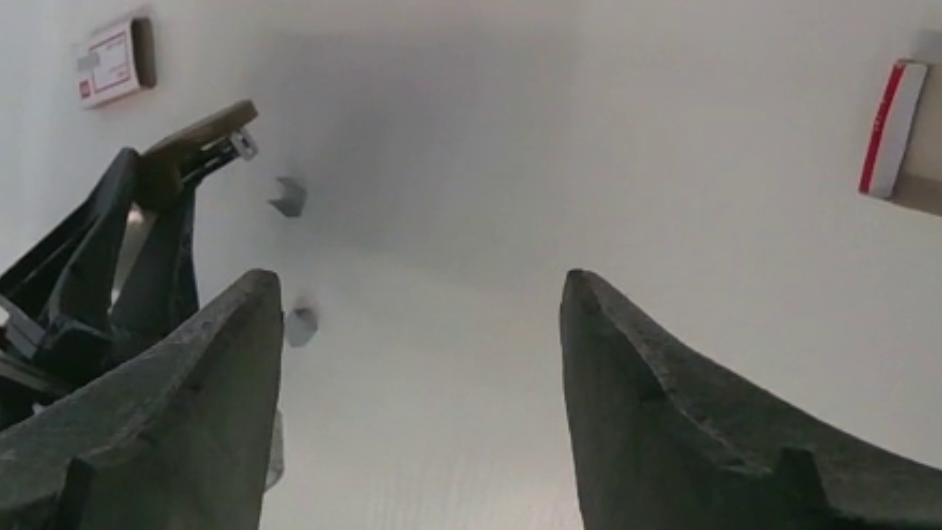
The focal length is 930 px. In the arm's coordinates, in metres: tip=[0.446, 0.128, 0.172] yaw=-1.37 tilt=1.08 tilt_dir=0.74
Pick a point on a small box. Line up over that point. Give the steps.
Small box: pixel (116, 61)
Where the gripper would land: (807, 228)
Error right in the picture ≈ -0.371 m
Error up in the picture ≈ 0.072 m
Picture right, in the arm's axes = (cos(yaw), sin(yaw)) = (cos(-1.37), sin(-1.37)) = (0.199, -0.980)
Picture up, in the arm's axes = (-sin(yaw), cos(yaw)) = (0.980, 0.199)
Move = error right × picture right + error up × picture up = -0.371 × (0.199, -0.980) + 0.072 × (0.980, 0.199) = (-0.003, 0.378) m
Target = tip + move = (0.446, 0.128) + (-0.003, 0.378) = (0.443, 0.506) m
Length of the move = √((-0.003)² + 0.378²) = 0.378 m
Lined up before moving (within 0.02 m)? 0.378 ≥ 0.02, so no
